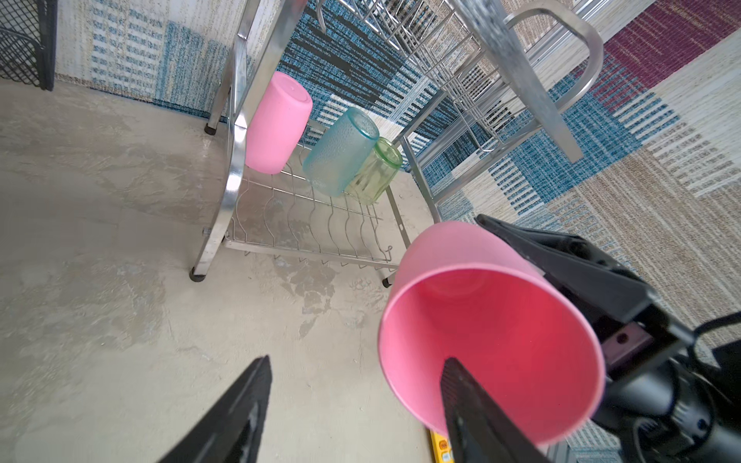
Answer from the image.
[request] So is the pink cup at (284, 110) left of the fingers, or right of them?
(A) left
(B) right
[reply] A
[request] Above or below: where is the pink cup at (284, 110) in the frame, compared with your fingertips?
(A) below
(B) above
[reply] B
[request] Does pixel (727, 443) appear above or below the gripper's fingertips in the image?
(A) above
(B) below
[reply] B
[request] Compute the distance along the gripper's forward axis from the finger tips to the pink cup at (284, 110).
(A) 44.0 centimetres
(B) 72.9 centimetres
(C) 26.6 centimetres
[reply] C
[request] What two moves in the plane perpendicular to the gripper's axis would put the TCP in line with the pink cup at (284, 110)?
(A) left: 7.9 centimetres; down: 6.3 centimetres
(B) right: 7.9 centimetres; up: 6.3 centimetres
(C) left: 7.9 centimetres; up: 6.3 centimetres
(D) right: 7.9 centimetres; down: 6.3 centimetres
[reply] C
